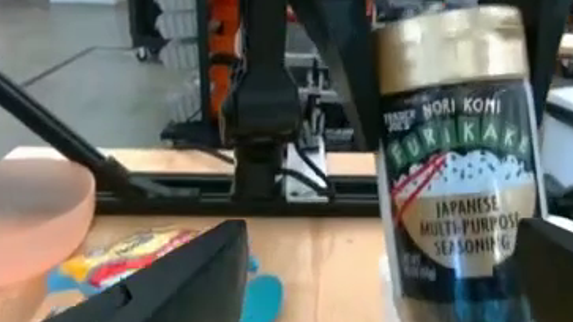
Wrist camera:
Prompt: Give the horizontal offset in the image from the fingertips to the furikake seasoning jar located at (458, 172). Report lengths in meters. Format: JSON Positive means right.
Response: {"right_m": 0.031}

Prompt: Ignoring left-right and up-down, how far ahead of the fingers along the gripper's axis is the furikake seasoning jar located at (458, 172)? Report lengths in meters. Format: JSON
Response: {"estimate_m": 0.057}

